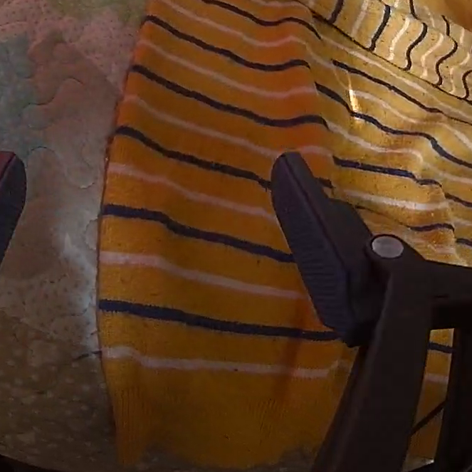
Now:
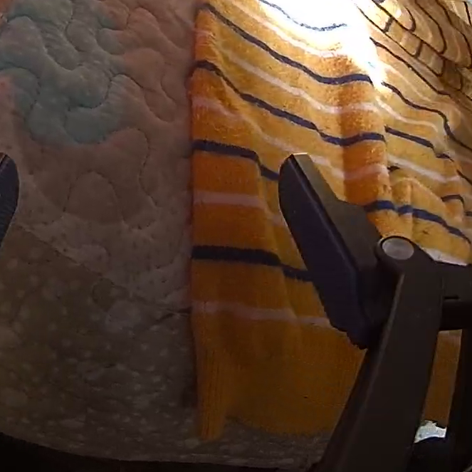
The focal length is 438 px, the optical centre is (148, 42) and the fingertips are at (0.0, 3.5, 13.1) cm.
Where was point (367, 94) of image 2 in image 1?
[319, 135]
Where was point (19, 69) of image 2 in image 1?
out of view
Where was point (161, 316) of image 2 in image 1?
[78, 356]
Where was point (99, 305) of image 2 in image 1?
[20, 343]
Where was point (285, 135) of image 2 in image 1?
[215, 190]
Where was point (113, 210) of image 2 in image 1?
[26, 267]
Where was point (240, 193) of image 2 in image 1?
[142, 253]
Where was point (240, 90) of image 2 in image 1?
[165, 149]
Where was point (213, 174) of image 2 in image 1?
[119, 237]
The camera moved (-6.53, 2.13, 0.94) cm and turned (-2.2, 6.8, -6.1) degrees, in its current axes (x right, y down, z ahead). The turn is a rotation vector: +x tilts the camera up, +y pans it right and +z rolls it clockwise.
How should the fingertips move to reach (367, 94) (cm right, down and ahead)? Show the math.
Same point in image 1: (319, 135)
Lens distortion: too large to triangulate
Depth ≈ 22.9 cm
Right of the camera ≈ 12.7 cm
Down from the camera ≈ 3.0 cm
From the fingertips = (right, down, depth) - fingertips = (12.7, 3.0, 22.9) - (0.0, 3.5, 13.1) = (12.7, -0.5, 9.8) cm
Between the fingers? no
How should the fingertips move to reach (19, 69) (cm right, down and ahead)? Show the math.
Same point in image 1: out of view, so can't triangulate
Depth ≈ 15.4 cm
Right of the camera ≈ -4.7 cm
Down from the camera ≈ 1.0 cm
From the fingertips = (right, down, depth) - fingertips = (-4.7, 1.0, 15.4) - (0.0, 3.5, 13.1) = (-4.7, -2.5, 2.3) cm
Between the fingers? no
